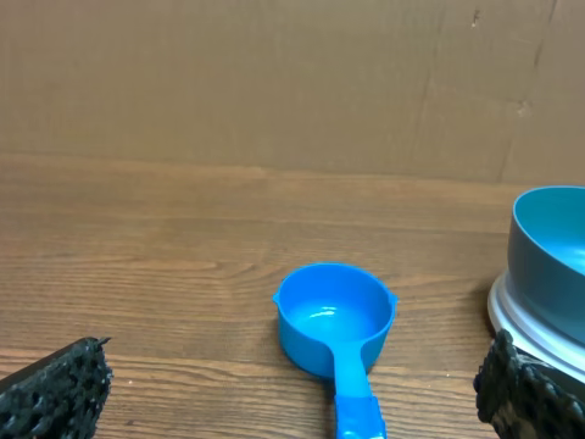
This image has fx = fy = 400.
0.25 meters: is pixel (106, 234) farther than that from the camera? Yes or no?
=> yes
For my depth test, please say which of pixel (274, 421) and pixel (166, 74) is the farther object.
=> pixel (166, 74)
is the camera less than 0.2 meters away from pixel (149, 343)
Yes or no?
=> no
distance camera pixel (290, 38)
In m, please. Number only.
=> 0.53
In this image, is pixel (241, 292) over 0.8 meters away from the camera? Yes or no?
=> no
